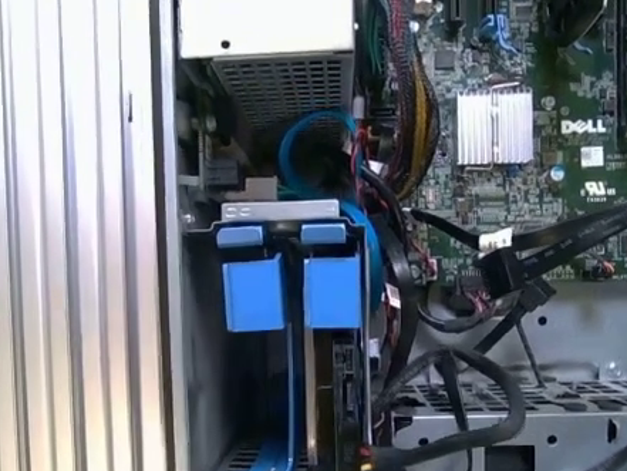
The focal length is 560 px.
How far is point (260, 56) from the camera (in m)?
0.197
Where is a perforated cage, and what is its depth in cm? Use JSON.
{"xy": [276, 90], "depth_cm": 23.0}
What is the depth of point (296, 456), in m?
0.256
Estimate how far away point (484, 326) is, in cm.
34.7
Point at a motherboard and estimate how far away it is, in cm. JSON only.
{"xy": [482, 26], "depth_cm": 32.1}
